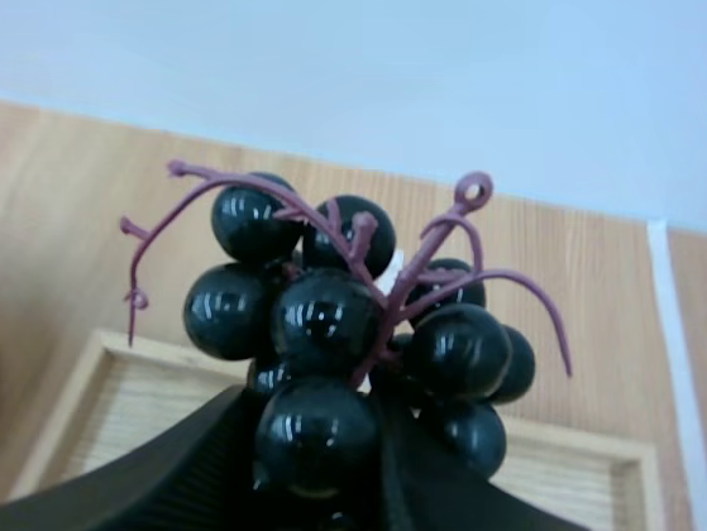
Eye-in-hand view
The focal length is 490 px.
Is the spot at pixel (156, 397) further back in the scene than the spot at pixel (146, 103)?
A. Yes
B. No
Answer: B
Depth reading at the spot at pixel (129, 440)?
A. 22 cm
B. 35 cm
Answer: A
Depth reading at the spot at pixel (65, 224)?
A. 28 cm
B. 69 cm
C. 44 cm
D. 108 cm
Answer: A
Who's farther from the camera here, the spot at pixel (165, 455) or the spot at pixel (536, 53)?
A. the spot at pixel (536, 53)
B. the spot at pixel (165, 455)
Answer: A
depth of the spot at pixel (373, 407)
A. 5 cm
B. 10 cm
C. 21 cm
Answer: B
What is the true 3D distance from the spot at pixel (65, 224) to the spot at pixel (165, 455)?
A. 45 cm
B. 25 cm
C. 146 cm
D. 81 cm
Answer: B
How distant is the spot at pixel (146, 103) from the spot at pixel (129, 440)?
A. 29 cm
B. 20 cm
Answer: B
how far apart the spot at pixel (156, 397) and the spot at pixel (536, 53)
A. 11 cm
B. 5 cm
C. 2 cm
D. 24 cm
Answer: D
